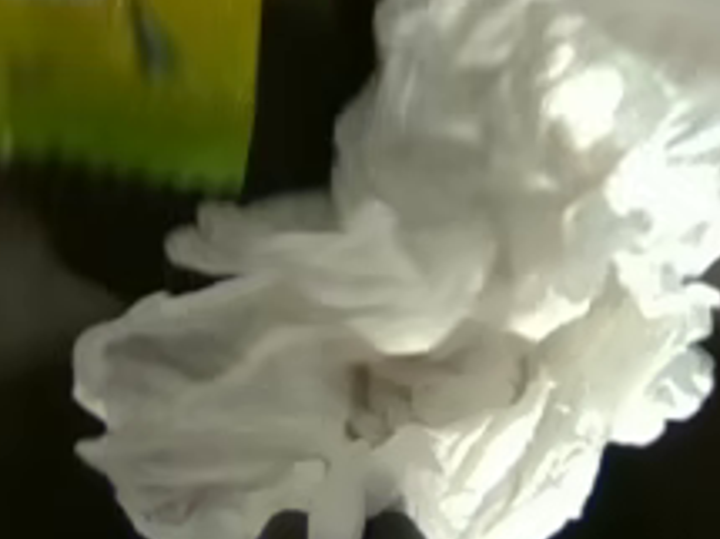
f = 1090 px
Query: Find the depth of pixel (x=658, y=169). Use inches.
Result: Roughly 4.5 inches.
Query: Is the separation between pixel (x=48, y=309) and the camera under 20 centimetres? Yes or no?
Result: Yes.
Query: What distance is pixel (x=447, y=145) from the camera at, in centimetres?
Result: Roughly 11.6 centimetres.
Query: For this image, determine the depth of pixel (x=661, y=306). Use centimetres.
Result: Roughly 11.8 centimetres.
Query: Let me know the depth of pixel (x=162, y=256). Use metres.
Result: Roughly 0.133 metres.
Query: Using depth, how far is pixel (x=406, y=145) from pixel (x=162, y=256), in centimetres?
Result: Roughly 3.5 centimetres.
